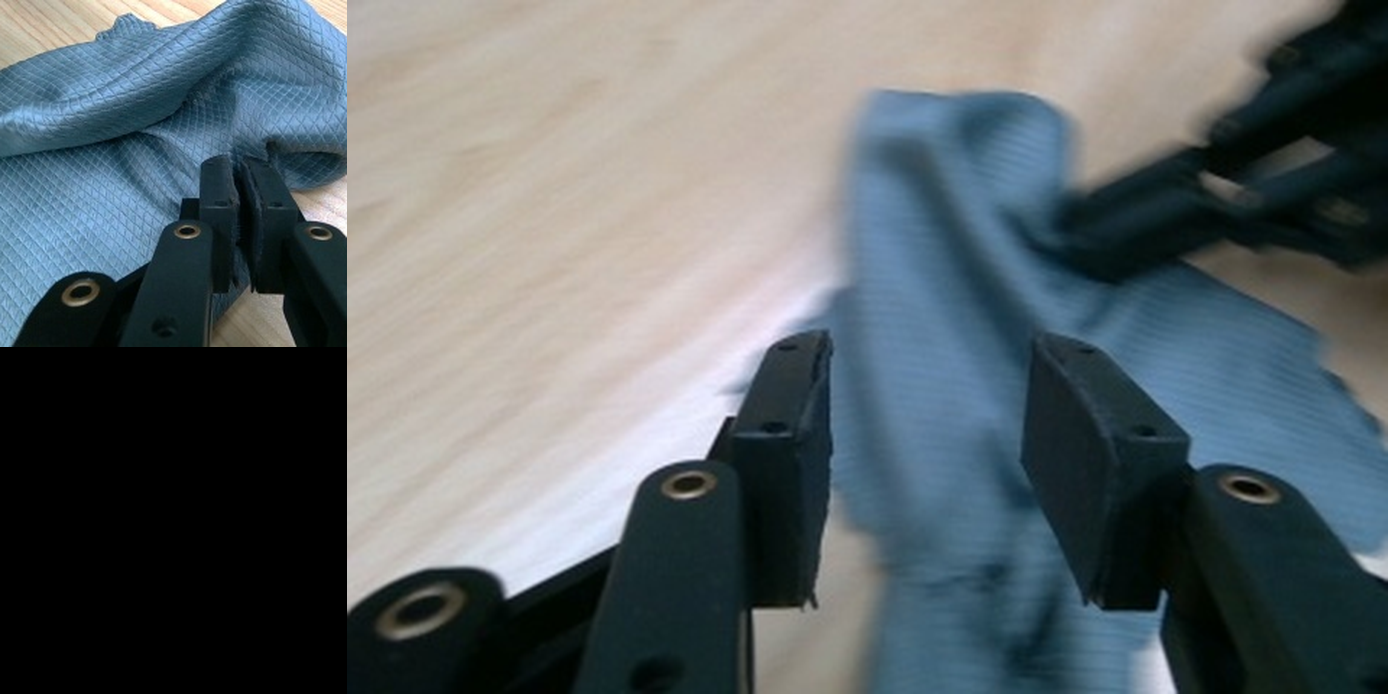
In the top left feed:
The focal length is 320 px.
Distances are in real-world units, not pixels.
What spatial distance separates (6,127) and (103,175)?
32mm

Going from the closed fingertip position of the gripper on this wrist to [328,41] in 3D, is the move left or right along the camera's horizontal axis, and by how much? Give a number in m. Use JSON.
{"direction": "right", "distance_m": 0.020}

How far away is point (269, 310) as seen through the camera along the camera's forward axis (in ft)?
0.312

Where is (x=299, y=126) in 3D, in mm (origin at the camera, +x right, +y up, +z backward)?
(33, 12, -79)

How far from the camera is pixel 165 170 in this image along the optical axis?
0.101 m

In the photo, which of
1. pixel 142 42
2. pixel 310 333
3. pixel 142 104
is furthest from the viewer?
pixel 142 42

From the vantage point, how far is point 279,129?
0.267 feet

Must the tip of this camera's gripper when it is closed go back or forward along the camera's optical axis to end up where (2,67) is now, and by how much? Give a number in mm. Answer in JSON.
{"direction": "forward", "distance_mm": 43}

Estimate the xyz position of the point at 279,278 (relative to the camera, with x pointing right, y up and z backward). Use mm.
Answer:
(25, -25, -72)

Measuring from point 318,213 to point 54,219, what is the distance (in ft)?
0.283

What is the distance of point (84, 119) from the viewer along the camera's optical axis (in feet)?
0.328

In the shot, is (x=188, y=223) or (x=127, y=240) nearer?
(x=188, y=223)

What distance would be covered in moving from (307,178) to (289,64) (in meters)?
0.034

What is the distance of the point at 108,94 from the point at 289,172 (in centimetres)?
6.0

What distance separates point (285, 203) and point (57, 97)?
0.082 meters

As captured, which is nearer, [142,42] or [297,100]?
[297,100]

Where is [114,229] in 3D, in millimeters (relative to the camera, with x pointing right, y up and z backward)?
(-17, -16, -94)

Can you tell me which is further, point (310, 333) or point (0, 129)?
point (0, 129)

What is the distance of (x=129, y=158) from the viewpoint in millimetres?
105

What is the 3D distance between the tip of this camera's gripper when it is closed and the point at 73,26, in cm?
11.8

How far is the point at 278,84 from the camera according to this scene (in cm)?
8.9

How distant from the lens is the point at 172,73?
9.5 centimetres

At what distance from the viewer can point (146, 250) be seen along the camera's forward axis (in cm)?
9.1

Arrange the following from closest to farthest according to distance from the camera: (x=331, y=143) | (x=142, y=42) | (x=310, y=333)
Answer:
(x=310, y=333), (x=331, y=143), (x=142, y=42)

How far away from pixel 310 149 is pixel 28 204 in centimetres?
8.5

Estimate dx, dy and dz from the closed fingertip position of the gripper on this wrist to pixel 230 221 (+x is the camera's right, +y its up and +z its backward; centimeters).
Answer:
(-0.8, -0.5, 3.8)

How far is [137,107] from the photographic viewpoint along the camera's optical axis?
10.0 cm
